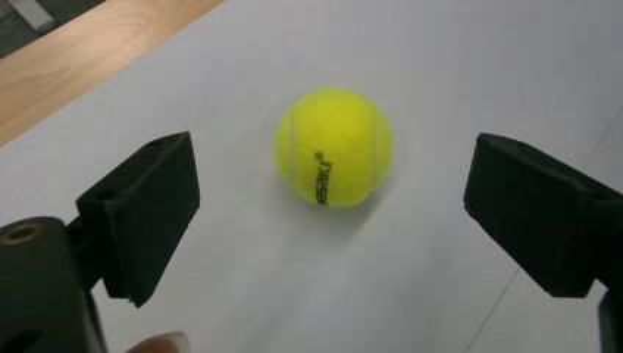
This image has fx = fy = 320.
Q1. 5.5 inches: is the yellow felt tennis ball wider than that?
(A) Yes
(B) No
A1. (B) No

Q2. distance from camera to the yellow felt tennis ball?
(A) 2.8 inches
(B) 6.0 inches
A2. (B) 6.0 inches

